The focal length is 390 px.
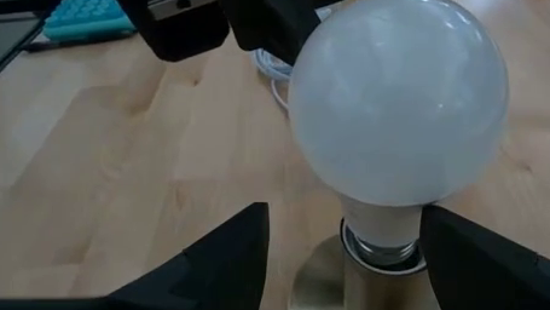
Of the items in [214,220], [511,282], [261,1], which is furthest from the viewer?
[214,220]

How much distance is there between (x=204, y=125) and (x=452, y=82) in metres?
0.279

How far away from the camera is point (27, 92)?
1.416ft

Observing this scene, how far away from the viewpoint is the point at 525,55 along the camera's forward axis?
35.8 centimetres

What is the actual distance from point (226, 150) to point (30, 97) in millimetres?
245

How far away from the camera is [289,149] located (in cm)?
31.0

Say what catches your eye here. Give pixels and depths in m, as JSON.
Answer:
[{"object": "bulb", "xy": [399, 95], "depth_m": 0.090}]

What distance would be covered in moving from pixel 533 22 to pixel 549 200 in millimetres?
257

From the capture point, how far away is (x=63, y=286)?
24.8 centimetres

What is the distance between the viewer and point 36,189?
1.042 ft

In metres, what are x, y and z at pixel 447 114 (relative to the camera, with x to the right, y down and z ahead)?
(0.040, -0.009, 0.088)

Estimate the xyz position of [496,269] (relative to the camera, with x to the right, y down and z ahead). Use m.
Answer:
(0.041, 0.021, 0.069)

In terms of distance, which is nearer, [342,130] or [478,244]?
[478,244]

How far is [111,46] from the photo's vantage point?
488 millimetres

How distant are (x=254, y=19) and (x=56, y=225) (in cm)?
21.0

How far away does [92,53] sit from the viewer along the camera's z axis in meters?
0.480

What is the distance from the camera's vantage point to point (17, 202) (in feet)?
1.014
